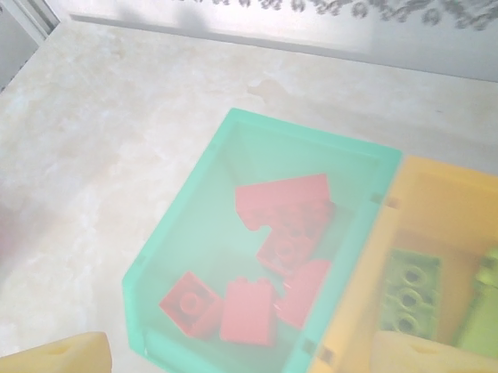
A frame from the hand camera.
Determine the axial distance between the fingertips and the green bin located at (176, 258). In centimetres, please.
13.5 cm.
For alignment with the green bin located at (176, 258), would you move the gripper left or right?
Left.
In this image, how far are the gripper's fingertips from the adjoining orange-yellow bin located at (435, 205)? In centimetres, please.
17.5 cm.
